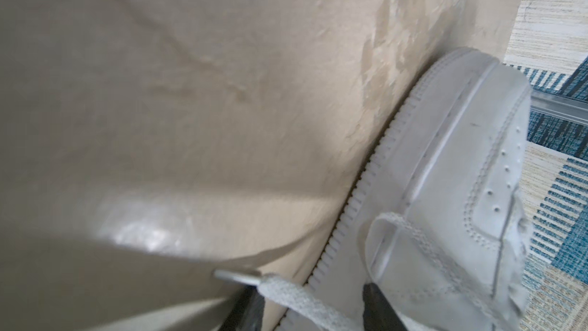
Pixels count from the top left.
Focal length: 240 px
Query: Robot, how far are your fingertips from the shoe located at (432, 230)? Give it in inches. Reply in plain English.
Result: About 2.3 in from the shoe located at (432, 230).
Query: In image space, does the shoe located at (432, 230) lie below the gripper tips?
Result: No.
